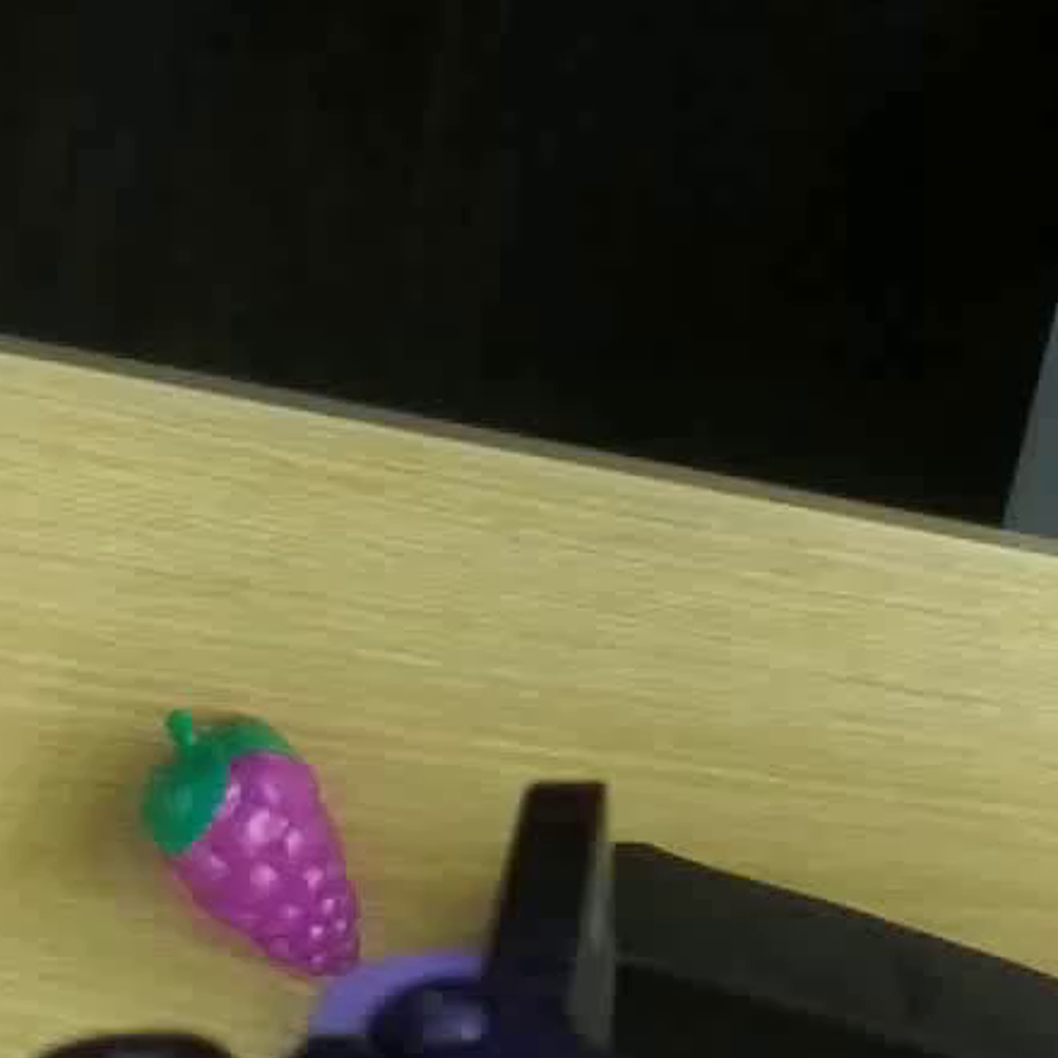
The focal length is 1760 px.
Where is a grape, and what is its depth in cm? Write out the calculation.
Position in the image: (270, 857)
Edges: (174, 876), (331, 814)
Size in pixels = √((331 - 174)² + (876 - 814)²) = 169 px
True size ≈ 4.0 cm
Depth = focal length × true size / size in pixels = 1760 × 4.0 / 169 = 41.7 cm
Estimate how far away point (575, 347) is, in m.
1.252
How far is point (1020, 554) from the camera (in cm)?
45.8
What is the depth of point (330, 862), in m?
0.455
